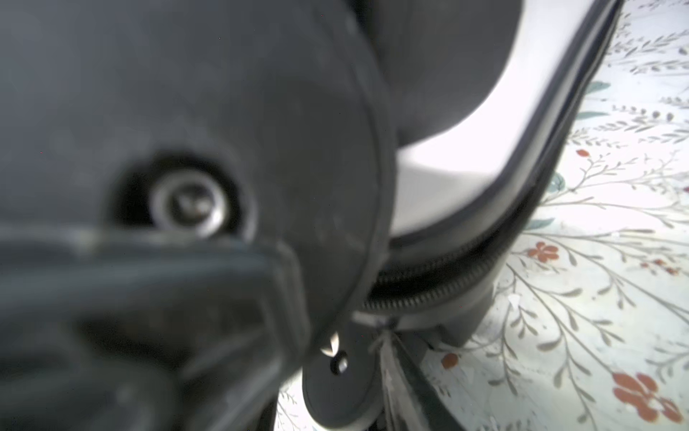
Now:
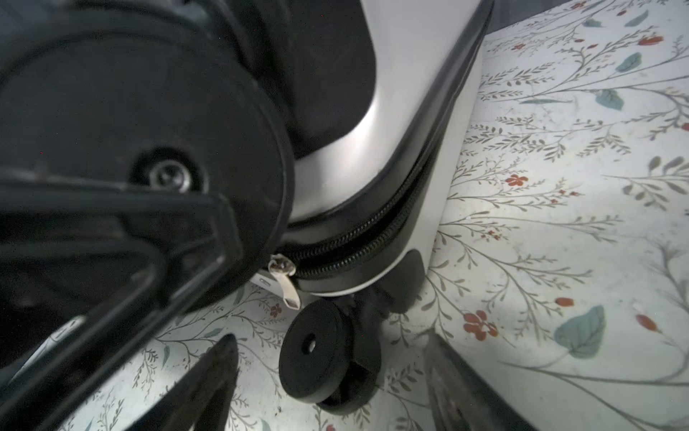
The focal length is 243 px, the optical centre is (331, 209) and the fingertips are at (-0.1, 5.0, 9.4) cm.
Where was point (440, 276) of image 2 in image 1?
[568, 308]
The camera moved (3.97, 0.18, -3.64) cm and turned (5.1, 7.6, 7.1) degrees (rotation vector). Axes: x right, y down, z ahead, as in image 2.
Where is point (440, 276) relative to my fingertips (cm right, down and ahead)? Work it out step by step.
Same point in image 1: (568, 308)
Lens distortion: small
Without the rotation = (568, 308) rotated by (-5.1, -7.6, -7.1) degrees = (529, 295)
Parallax in x = 529 − 440 = 89 px
Pixels from centre = 529 − 331 = 198 px
Depth = (focal length × move right − pixels from centre × move ahead) ÷ parallax = (243 × 3.97 − 198 × (-3.64)) ÷ 89 = (964.71 − (-720.72)) ÷ 89 = 1685.43 ÷ 89 = 18.9 cm
Right of the camera ≈ 8.6 cm
Down from the camera ≈ 4.9 cm
From the fingertips = (right, down, depth) − fingertips = (8.6, 4.9, 18.9) − (-0.1, 5.0, 9.4) = (8.7, -0.1, 9.5) cm
Between the fingers? no
